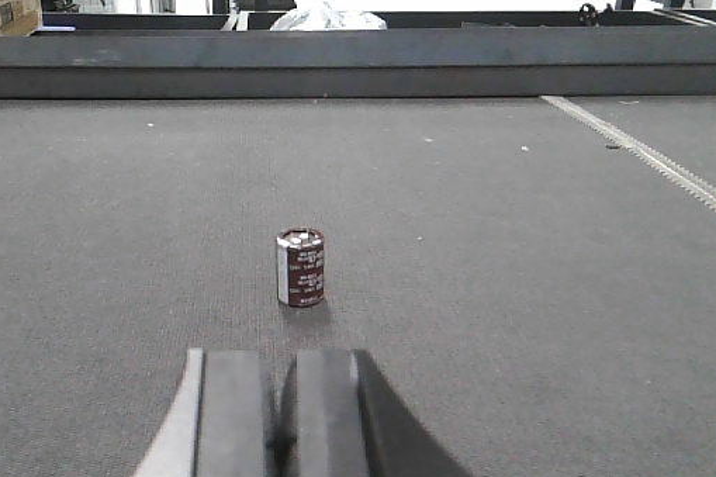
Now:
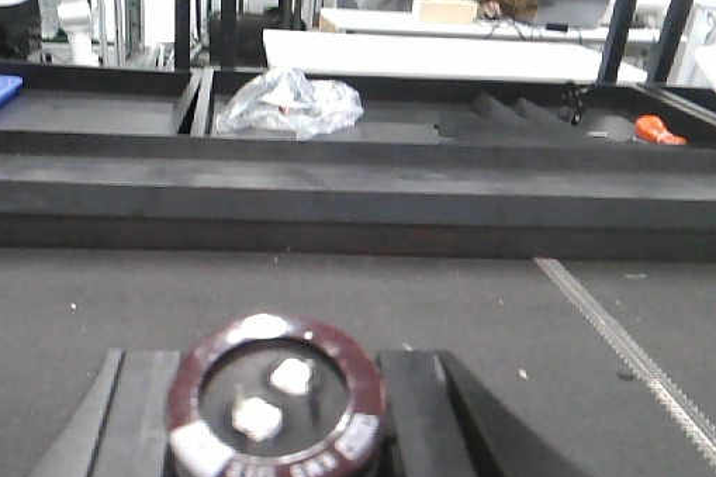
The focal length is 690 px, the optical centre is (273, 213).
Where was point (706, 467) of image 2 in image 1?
[672, 185]
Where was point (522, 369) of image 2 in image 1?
[524, 146]
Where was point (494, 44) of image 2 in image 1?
out of view
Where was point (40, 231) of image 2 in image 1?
[116, 83]
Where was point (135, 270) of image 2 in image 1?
[197, 108]
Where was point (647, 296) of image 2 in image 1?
[638, 111]
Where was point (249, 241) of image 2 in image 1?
[292, 87]
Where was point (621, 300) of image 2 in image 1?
[614, 113]
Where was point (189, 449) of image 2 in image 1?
out of view
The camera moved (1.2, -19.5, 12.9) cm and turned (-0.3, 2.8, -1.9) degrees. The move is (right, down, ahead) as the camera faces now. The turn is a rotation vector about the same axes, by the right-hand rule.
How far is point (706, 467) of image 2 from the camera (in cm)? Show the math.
Match in image 1: (672, 185)
Lens distortion: small
Corrected for the turn = (672, 185) rotated by (0.3, -2.8, 1.9) degrees = (629, 195)
Disparity in y = 195 - 467 = -272 px
Pixels from centre = 195 - 213 = -18 px
Depth = (focal length × move down - pixels from centre × move ahead) / disparity = (690 × (-19.5) - (-18) × 12.9) / (-272) = (-13455 - (-232.2)) / (-272) = -13222.8 / (-272) = 48.6 cm
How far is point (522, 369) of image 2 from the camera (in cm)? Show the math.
Match in image 1: (524, 146)
Lens distortion: small
Corrected for the turn = (524, 146) rotated by (0.3, -2.8, 1.9) degrees = (489, 151)
Disparity in y = 151 - 369 = -218 px
Pixels from centre = 151 - 213 = -62 px
Depth = (focal length × move down - pixels from centre × move ahead) / disparity = (690 × (-19.5) - (-62) × 12.9) / (-218) = (-13455 - (-799.8)) / (-218) = -12655.2 / (-218) = 58.1 cm
